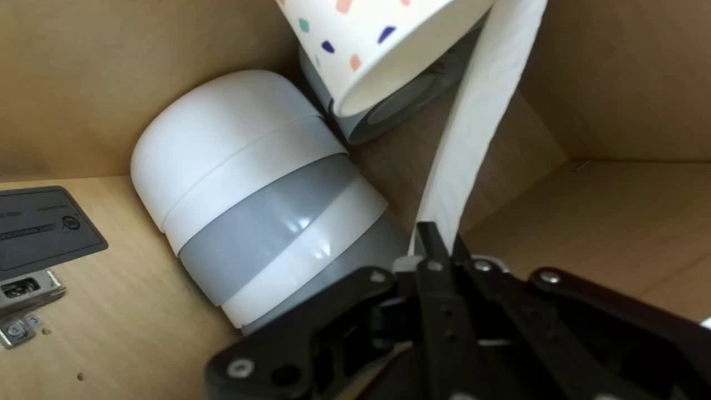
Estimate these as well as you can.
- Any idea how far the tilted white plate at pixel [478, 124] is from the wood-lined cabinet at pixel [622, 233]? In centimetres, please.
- I get 14.2 cm.
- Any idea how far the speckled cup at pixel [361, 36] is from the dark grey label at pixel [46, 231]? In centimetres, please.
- I get 24.7 cm.
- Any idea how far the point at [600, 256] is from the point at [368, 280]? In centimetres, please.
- I get 17.4 cm.
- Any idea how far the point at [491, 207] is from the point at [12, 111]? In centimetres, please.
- I get 41.2 cm.
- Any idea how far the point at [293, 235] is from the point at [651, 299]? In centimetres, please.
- I get 21.0 cm.
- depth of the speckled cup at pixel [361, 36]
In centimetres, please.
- Approximately 14.3 cm.
